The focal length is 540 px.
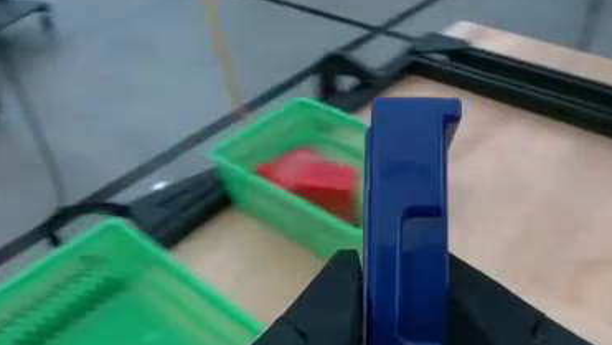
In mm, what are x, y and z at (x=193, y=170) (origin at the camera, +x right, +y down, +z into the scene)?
(-379, -5, 1856)

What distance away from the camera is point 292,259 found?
398 mm

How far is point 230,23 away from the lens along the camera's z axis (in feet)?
9.33

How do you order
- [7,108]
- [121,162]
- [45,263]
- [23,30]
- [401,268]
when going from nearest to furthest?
[401,268] → [45,263] → [121,162] → [7,108] → [23,30]

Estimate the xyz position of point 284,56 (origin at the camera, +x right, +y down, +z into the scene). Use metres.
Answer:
(-0.095, -0.540, 2.520)

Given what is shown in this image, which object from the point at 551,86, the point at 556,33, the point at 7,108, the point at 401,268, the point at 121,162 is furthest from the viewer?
the point at 556,33

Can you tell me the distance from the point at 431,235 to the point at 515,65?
22.07 inches

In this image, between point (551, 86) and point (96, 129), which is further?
point (96, 129)

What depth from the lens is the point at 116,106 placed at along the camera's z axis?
2.22 m

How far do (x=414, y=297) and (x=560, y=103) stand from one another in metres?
0.51

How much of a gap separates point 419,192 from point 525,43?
2.115 ft

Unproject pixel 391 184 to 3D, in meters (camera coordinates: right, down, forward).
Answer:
(0.014, 0.002, 0.085)

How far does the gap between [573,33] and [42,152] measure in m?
2.46

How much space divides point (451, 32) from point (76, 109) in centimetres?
189.3

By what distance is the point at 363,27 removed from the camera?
2.77 m

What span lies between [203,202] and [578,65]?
1.500 feet

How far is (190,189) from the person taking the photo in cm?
44.3

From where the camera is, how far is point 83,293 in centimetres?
35.3

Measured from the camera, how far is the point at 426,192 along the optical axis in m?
0.08

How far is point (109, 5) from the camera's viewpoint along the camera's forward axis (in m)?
3.11

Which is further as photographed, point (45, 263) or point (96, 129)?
point (96, 129)

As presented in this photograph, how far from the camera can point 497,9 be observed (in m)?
2.86

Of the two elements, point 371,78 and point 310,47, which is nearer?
point 371,78
